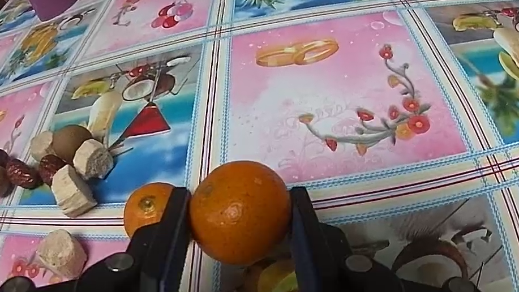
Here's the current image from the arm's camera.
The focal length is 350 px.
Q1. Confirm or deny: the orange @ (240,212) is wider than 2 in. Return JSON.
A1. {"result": false}

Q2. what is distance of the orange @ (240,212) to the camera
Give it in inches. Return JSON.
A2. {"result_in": 3.9}

